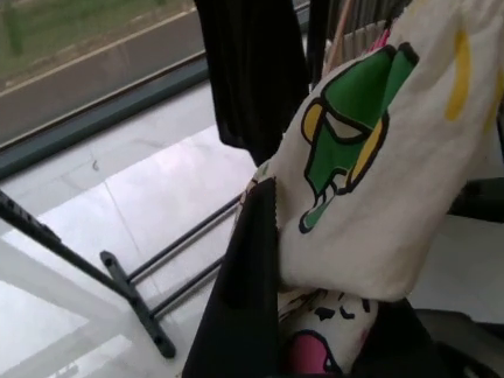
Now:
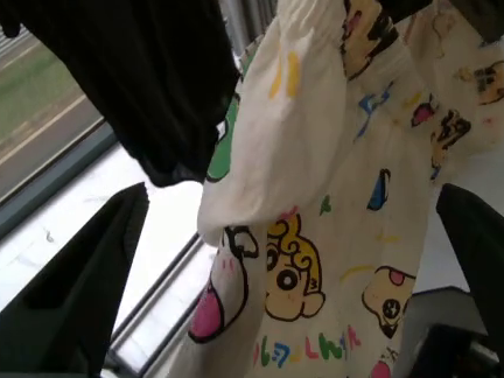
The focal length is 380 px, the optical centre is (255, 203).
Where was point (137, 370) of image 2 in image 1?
[150, 308]
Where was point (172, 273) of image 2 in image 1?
[201, 230]
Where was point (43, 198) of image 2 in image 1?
[97, 129]
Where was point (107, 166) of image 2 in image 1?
[163, 114]
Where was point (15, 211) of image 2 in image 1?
[70, 134]
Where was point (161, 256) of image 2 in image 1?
[195, 211]
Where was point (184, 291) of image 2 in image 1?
[209, 249]
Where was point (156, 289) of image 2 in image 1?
[184, 241]
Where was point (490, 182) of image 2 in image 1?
out of view
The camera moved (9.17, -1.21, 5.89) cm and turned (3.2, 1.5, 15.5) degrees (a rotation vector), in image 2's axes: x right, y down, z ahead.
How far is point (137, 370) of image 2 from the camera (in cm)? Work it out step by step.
Same point in image 1: (150, 308)
Lens distortion: small
With the camera's turn undone = (150, 308) rotated by (-3.2, -1.5, -15.5) degrees = (173, 358)
Shift in x = 173 − 137 = 36 px
Pixels from centre = 173 − 255 = -82 px
Depth = (focal length × move right − pixels from centre × move ahead) ÷ shift = (380 × 9.17 − (-82) × 5.89) ÷ 36 = (3484.6 − (-482.98)) ÷ 36 = 3967.58 ÷ 36 = 110.2 cm
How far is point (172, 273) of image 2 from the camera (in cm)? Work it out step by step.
Same point in image 1: (201, 230)
Lens distortion: small
With the camera's turn undone = (201, 230) rotated by (-3.2, -1.5, -15.5) degrees = (203, 266)
Shift in x = 203 − 172 = 31 px
Pixels from centre = 203 − 255 = -52 px
Depth = (focal length × move right − pixels from centre × move ahead) ÷ shift = (380 × 9.17 − (-52) × 5.89) ÷ 31 = (3484.6 − (-306.28)) ÷ 31 = 3790.88 ÷ 31 = 122.3 cm
